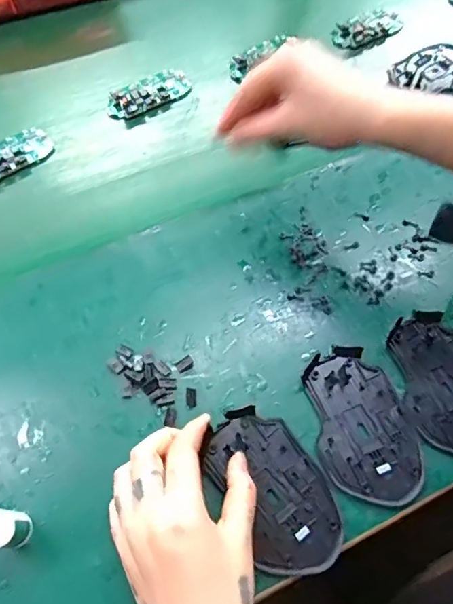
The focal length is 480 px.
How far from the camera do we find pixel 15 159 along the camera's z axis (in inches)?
18.72

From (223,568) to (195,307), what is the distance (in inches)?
7.77

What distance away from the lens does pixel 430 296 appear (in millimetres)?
422

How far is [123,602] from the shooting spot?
12.29 inches

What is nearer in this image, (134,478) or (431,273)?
(134,478)

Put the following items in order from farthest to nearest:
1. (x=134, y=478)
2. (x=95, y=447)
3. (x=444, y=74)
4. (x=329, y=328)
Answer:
(x=444, y=74) > (x=329, y=328) > (x=95, y=447) > (x=134, y=478)

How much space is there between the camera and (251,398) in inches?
14.78

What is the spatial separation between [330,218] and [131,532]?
31.7 cm

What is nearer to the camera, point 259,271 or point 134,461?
point 134,461

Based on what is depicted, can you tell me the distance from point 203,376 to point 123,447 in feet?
0.263

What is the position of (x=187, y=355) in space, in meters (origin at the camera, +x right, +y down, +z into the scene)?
(-0.031, 0.044, 0.388)

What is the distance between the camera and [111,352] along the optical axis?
1.263ft

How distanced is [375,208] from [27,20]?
501 mm

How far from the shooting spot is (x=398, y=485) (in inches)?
13.76

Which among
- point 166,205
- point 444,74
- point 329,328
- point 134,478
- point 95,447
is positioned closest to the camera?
point 134,478

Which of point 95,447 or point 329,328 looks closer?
point 95,447

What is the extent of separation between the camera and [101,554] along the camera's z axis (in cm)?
32.5

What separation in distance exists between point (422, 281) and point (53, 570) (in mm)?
369

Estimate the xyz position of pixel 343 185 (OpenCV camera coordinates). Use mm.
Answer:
(115, -115, 477)

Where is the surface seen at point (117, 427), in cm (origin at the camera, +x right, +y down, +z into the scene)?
(-8.3, 9.5, 36.3)

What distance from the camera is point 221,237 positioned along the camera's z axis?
17.29 inches

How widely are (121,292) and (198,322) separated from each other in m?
0.074

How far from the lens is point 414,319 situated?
16.10 inches
